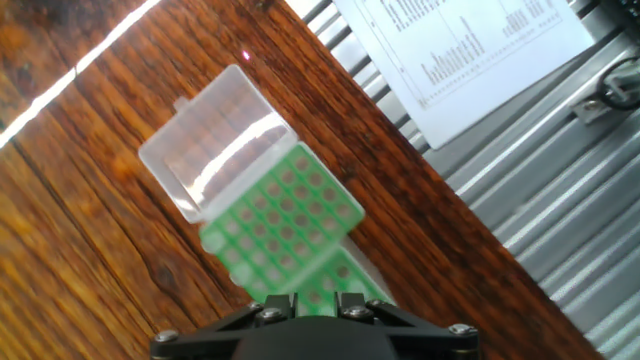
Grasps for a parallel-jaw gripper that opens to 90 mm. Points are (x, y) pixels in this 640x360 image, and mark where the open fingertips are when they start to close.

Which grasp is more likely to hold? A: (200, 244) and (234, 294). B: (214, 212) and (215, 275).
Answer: B

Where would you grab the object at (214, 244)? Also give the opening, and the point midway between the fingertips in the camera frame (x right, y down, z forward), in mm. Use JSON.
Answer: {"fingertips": [[210, 268], [215, 218]], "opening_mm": 44, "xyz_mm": [-96, 59, 394]}

